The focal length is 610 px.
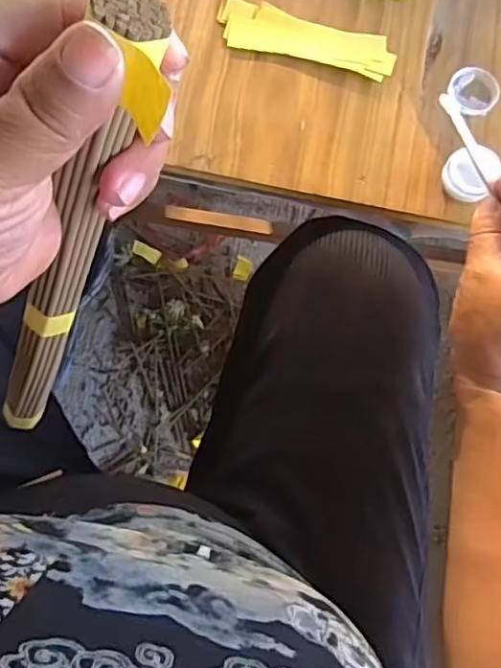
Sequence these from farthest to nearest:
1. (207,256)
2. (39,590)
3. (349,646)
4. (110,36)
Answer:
(207,256) > (349,646) > (39,590) > (110,36)

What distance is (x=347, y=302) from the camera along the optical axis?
16.09 inches

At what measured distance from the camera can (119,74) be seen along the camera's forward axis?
143mm

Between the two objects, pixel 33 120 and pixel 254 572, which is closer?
pixel 33 120

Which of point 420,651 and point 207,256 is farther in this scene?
point 207,256

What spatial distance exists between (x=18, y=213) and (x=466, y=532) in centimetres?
29.6

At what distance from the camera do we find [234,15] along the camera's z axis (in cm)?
44.0

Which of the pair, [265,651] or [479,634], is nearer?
[265,651]

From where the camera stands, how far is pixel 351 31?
0.45 metres

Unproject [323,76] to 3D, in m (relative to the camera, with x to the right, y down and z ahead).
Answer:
(0.056, -0.198, 0.438)

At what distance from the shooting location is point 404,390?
1.347 feet

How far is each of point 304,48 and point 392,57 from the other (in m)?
0.07

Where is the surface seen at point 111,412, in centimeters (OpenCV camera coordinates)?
(-18.1, 9.7, 82.4)

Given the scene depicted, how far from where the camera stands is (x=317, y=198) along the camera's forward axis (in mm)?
430

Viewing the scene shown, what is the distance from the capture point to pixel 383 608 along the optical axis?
406 mm

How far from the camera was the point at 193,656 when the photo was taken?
0.768 ft

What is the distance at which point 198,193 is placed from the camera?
0.87m

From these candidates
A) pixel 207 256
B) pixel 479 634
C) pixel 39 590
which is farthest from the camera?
pixel 207 256

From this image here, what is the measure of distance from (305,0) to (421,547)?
16.21 inches

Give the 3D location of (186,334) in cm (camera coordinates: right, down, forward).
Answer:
(-8.6, -0.3, 83.4)

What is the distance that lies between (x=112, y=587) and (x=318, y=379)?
0.656ft

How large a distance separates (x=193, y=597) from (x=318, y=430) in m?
0.17

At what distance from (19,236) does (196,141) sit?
28.4cm
